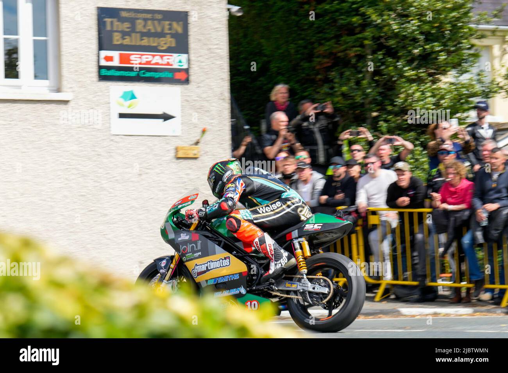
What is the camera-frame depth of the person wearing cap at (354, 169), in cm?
1995.3
